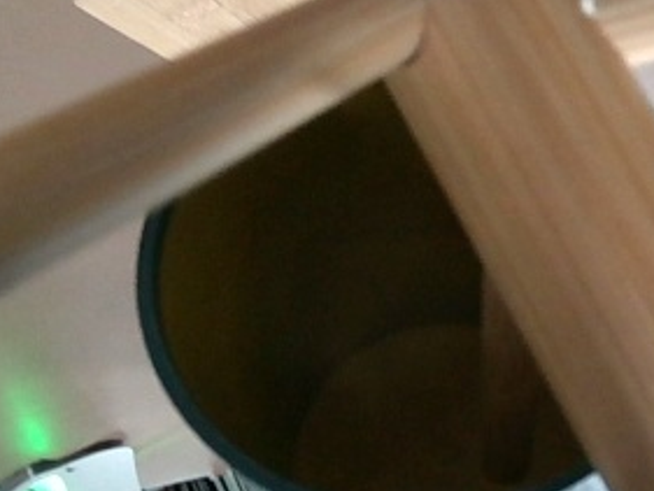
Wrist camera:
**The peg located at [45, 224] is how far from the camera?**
about 7.1 centimetres

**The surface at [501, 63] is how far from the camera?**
about 9.3 centimetres

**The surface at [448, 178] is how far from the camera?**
about 9.8 centimetres

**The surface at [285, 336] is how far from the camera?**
about 17.4 centimetres

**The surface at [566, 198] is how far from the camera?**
about 8.8 centimetres

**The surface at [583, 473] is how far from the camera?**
about 10.8 centimetres

